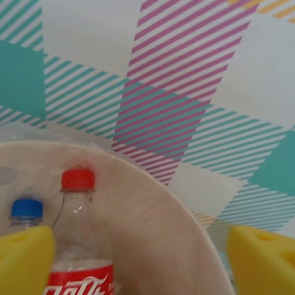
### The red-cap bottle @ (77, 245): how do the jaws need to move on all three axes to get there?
2.0 inches to the left, 3.5 inches down and 3.0 inches forward.

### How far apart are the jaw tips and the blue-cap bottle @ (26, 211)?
About 7.4 inches from the blue-cap bottle @ (26, 211).

